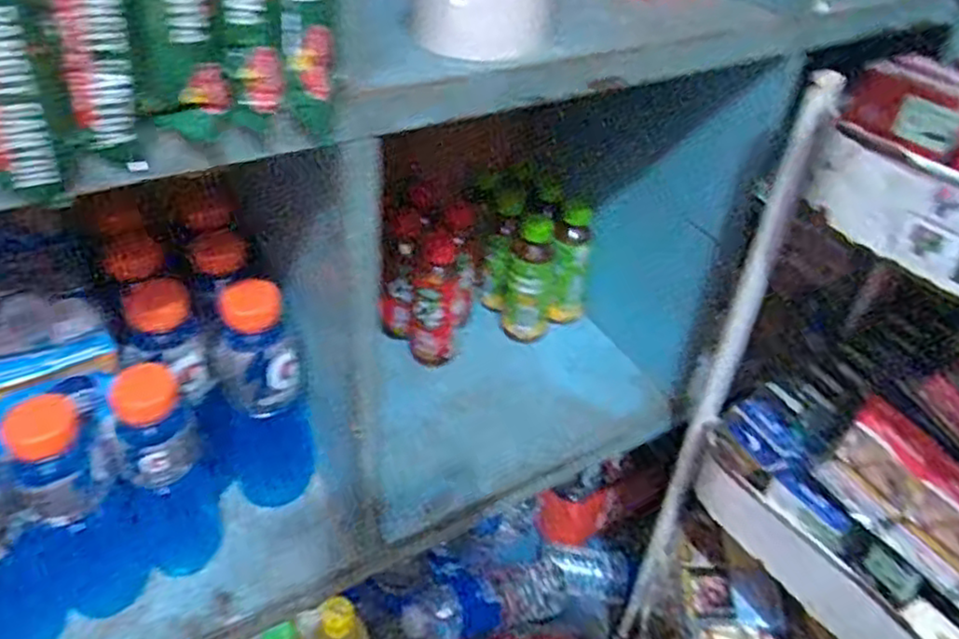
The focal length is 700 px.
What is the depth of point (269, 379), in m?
0.531
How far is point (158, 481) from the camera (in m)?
0.474
